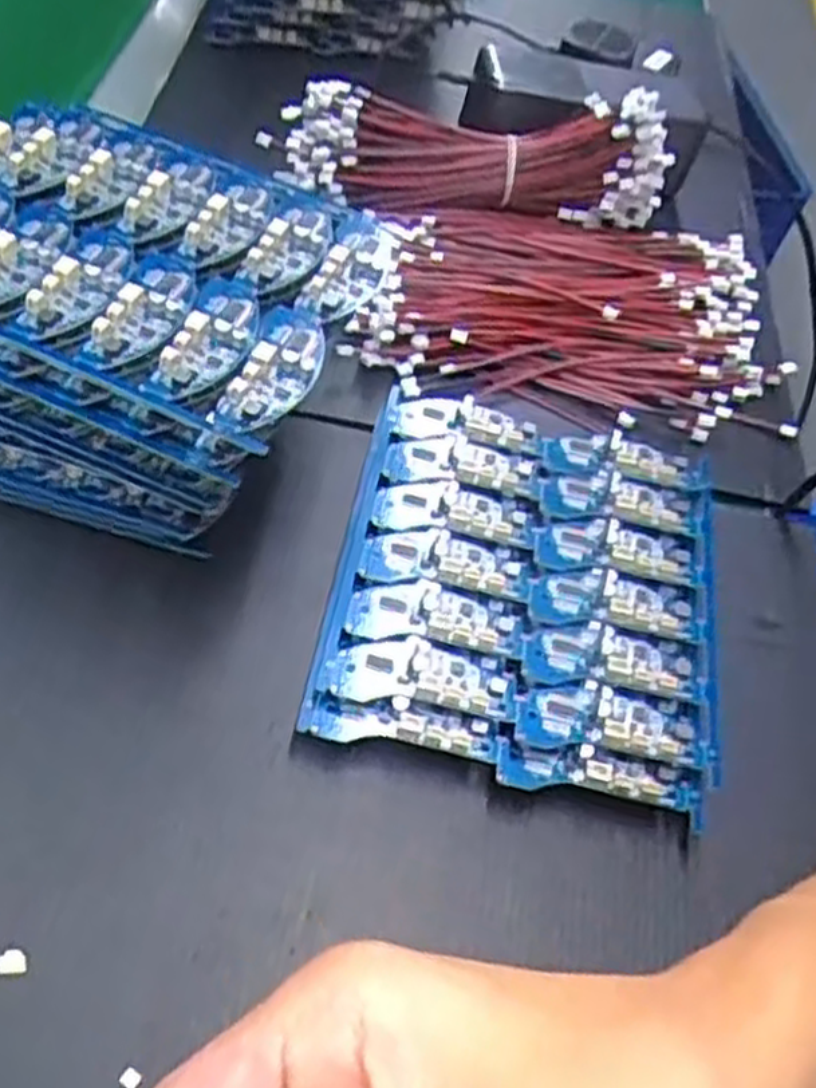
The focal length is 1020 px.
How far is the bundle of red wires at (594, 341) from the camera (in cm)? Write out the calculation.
Endpoints: (377, 288), (791, 374)
Actual span ≈ 21.3 cm
Span in pixels = √((791 - 377)² + (374 - 288)²) = 423 px
Distance from the camera = focal length × actual span / span in pixels = 1020 × 21.3 / 423 = 51.4 cm
